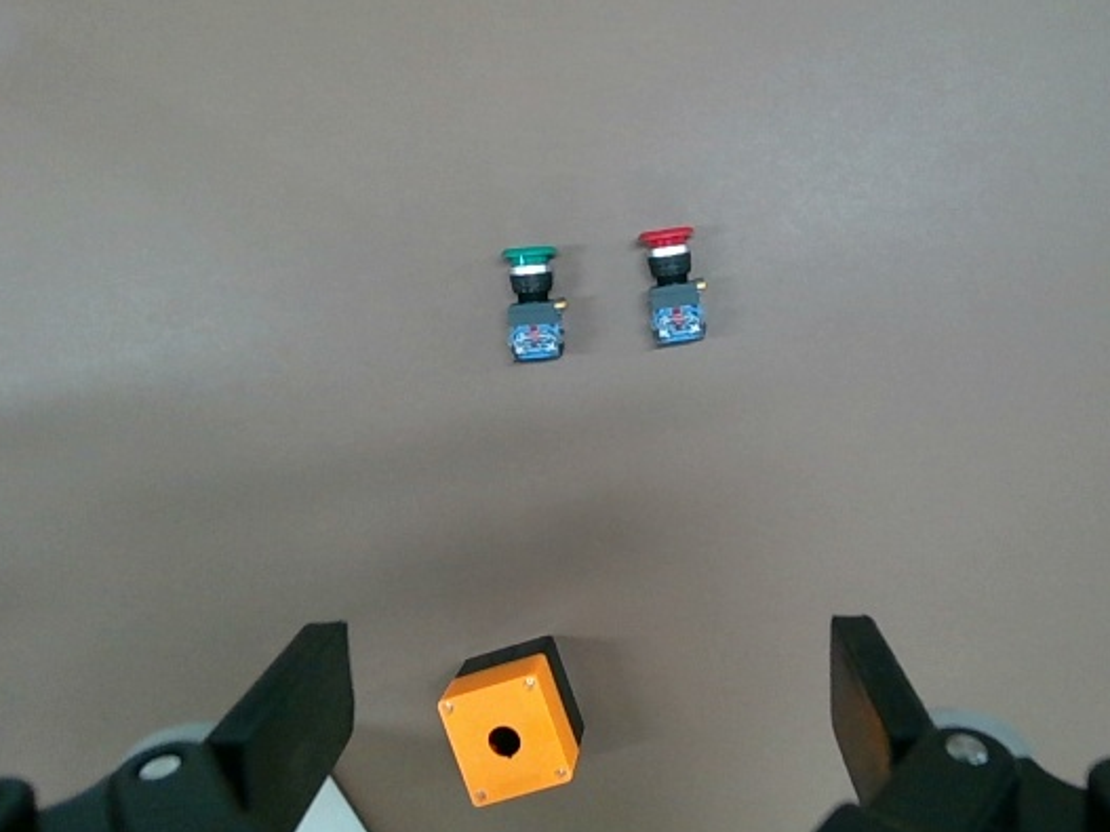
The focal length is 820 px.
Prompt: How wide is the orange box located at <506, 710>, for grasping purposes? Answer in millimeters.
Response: The true width of the orange box located at <506, 710> is 86 mm.

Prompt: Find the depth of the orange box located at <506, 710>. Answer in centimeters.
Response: The orange box located at <506, 710> sits 54.3 cm from the camera.

